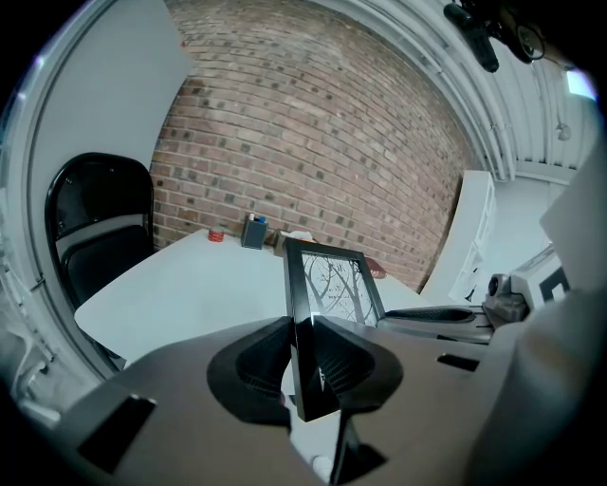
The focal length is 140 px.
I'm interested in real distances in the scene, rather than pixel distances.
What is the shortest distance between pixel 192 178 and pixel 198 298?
1.824 feet

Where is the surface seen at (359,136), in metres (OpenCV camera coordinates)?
(0.296, -0.554, 0.616)

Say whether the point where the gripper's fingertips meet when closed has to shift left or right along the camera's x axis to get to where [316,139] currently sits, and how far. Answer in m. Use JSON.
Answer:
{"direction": "right", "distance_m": 0.054}

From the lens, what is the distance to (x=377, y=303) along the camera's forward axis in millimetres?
144

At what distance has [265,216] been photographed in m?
0.644

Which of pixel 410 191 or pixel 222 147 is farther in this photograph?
pixel 410 191

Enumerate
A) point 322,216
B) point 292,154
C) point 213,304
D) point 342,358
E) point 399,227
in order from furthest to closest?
1. point 399,227
2. point 322,216
3. point 292,154
4. point 213,304
5. point 342,358

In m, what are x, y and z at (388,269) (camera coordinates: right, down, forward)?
(0.619, 0.193, 0.941)

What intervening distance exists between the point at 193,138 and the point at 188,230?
42.2cm

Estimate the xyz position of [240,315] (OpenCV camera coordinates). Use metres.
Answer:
(-0.121, 0.141, 0.246)

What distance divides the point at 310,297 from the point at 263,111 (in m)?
0.750

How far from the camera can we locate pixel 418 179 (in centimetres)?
78.0

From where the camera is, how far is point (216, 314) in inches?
8.80

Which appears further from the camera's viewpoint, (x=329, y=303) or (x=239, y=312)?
(x=239, y=312)

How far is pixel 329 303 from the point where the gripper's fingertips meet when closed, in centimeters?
2.6

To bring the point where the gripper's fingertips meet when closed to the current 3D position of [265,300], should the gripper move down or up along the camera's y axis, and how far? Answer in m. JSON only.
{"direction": "down", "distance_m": 0.082}

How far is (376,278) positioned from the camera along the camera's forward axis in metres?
0.718

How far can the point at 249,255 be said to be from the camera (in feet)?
1.650

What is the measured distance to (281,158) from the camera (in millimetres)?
580

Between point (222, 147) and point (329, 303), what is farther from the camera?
point (222, 147)

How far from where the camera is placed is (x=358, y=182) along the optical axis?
69.4 cm

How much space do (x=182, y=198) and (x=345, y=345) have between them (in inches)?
30.41

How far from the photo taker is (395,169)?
718 mm

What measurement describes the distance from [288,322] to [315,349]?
0.033 metres

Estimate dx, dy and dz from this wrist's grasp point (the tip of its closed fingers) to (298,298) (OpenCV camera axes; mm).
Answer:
(-12, -6, 8)

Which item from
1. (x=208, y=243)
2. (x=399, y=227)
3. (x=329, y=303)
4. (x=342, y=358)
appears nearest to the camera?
(x=342, y=358)

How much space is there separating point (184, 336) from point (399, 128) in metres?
1.244
